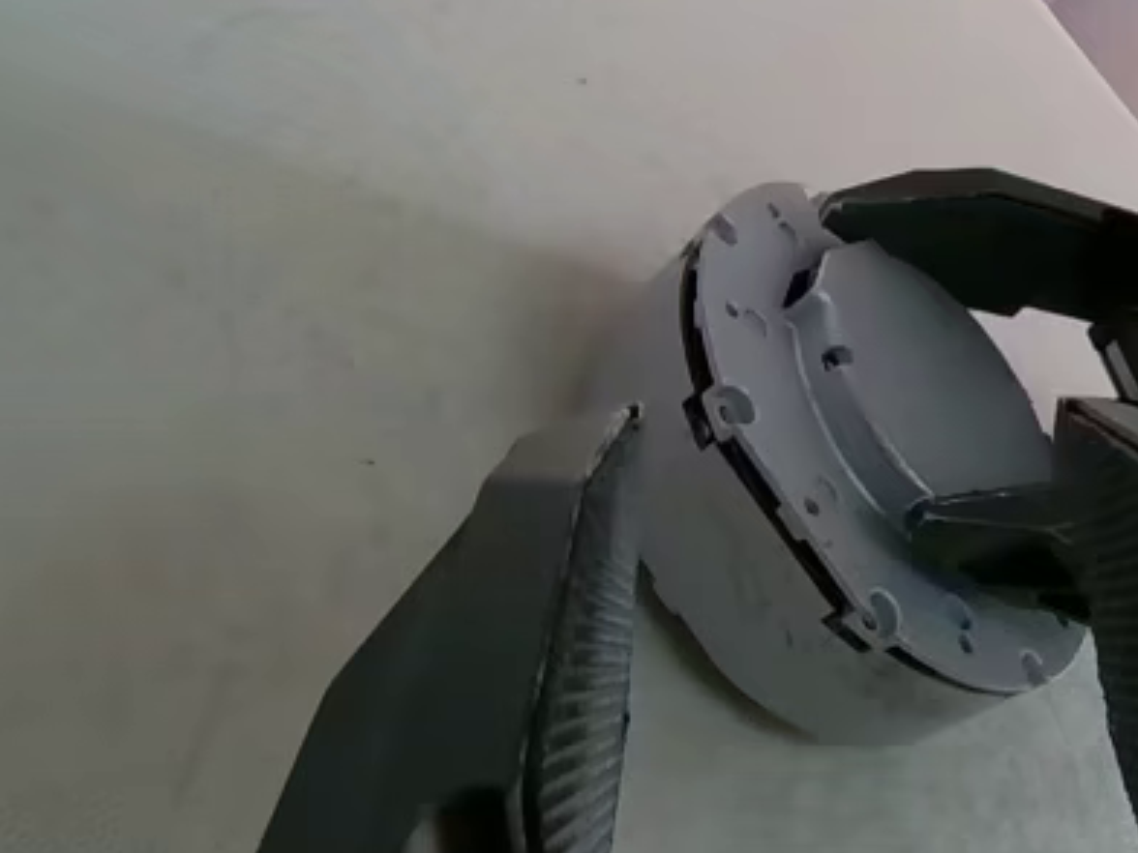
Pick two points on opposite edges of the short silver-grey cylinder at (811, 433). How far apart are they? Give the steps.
Real size ≈ 8.7 cm
Edges: (708, 228), (954, 719)
Size in pixels = √((954 - 708)² + (719 - 228)²) = 549 px
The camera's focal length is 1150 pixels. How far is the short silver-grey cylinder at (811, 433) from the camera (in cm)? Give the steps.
Depth = focal length × real size / size in pixels = 1150 × 8.7 / 549 = 18.2 cm
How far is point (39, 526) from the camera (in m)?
0.13
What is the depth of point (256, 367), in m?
0.17
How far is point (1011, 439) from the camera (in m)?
0.21
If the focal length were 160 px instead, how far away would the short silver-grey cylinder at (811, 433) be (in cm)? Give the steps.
Depth = focal length × real size / size in pixels = 160 × 8.7 / 549 = 2.5 cm
